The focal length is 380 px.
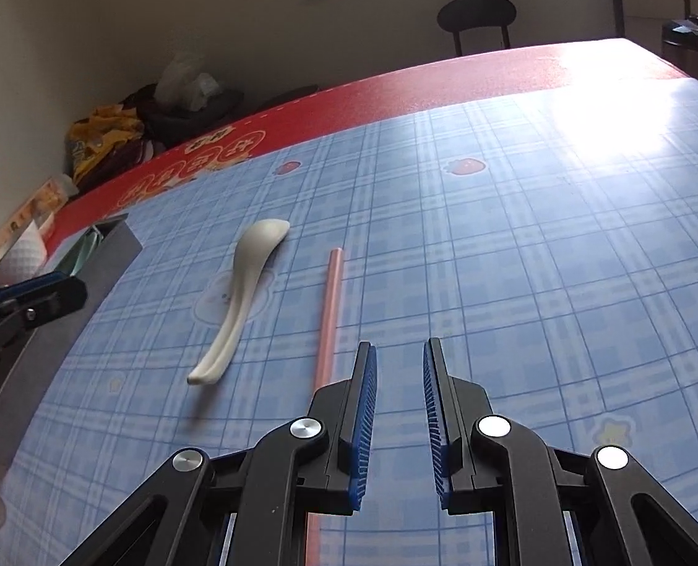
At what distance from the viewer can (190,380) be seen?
179mm

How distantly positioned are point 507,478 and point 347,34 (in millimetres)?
1294

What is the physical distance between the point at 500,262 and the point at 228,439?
162mm

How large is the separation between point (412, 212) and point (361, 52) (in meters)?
1.096

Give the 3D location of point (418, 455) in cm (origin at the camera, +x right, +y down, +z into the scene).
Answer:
(2.5, 6.6, 13.4)

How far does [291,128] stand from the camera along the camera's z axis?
1.496 feet

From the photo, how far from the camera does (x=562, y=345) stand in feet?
0.462

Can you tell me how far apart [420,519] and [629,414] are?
0.284ft

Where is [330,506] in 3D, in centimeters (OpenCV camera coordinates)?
(-0.5, 4.5, 6.8)

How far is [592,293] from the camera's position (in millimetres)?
151

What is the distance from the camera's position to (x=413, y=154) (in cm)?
29.7

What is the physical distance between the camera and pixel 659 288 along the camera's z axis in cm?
13.6

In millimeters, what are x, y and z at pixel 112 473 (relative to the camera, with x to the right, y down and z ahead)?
(-143, 112, 173)

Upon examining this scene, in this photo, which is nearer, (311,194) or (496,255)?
(496,255)

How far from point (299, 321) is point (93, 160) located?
3.138 ft

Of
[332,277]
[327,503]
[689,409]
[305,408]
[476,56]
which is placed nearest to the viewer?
[327,503]

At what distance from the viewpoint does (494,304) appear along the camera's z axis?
0.170 metres

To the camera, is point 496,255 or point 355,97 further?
point 355,97

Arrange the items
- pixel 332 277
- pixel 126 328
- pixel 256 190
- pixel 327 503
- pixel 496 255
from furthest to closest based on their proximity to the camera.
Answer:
pixel 256 190 → pixel 126 328 → pixel 332 277 → pixel 496 255 → pixel 327 503

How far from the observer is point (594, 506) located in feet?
0.179

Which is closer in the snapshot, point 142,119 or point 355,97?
point 355,97

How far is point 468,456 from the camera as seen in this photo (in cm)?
7.1

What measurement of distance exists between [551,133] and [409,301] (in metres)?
0.193
